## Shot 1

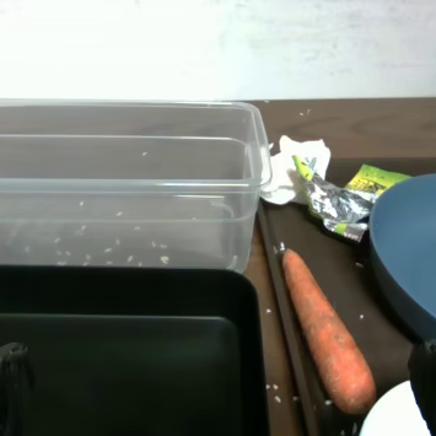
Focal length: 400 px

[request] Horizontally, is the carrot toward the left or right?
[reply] right
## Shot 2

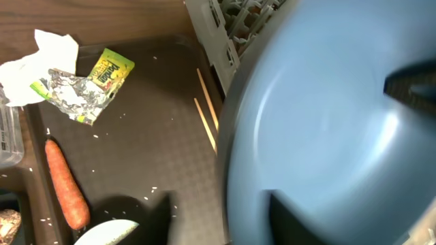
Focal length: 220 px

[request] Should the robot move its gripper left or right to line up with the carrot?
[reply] left
